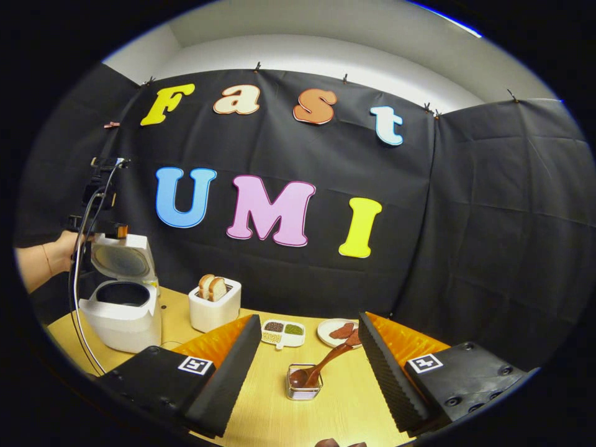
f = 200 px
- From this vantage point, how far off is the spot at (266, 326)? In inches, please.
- From where the picture was taken, the spot at (266, 326) is about 24.6in away.
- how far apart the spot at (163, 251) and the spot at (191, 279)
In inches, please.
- A straight line from the spot at (163, 251) to the spot at (191, 279) would be 8.5in long.
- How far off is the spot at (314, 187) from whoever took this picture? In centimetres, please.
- The camera is separated from the spot at (314, 187) by 83.1cm.
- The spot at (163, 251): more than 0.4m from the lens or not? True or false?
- true
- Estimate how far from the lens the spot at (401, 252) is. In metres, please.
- Relative to the camera, the spot at (401, 252) sits at a depth of 0.876m.
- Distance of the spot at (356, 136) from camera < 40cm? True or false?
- false
